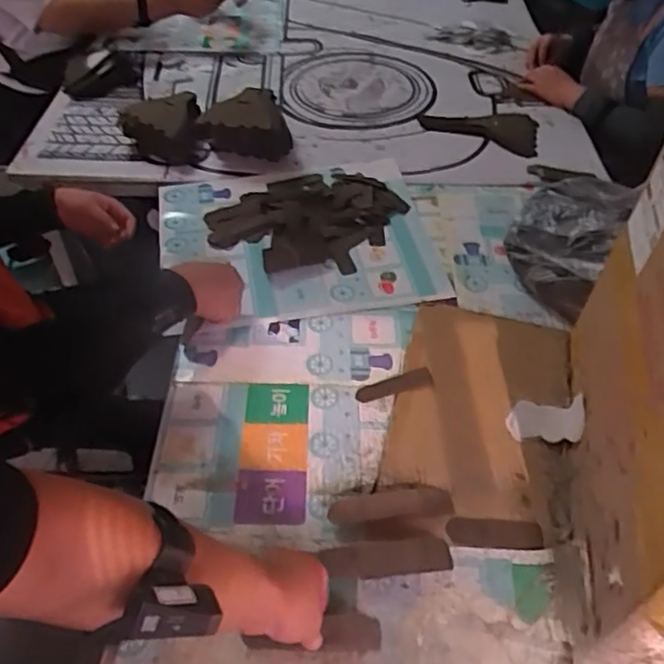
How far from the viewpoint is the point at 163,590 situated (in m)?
0.45

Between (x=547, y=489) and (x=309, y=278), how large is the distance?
1.552 ft

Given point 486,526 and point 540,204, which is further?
point 540,204

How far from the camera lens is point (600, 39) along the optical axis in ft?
4.83

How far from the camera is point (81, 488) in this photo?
44.3cm

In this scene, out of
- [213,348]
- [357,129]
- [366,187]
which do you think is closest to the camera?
[213,348]

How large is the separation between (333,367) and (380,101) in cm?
77.5

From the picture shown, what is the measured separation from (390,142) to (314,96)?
0.27 meters

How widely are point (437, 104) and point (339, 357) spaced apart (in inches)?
30.21

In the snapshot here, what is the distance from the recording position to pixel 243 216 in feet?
3.67

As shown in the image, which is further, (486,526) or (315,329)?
(315,329)

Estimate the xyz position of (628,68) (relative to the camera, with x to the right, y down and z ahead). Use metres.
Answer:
(0.634, -0.565, 1.362)

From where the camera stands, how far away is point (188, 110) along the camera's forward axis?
1249 mm

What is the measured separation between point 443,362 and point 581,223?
13.17 inches

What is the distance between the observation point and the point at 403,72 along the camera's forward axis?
5.040 feet

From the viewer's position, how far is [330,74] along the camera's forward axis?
154.1 cm

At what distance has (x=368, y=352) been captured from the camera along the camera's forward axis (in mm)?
925

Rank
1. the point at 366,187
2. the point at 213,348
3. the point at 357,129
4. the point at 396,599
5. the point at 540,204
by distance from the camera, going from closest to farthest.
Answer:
the point at 396,599 < the point at 213,348 < the point at 540,204 < the point at 366,187 < the point at 357,129

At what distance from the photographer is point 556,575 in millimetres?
696

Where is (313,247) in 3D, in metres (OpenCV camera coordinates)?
(-0.031, -0.142, 1.067)

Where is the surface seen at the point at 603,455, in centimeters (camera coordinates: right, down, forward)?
(29.2, 13.3, 69.4)

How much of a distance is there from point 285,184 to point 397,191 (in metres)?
0.21

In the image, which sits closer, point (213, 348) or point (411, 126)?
point (213, 348)
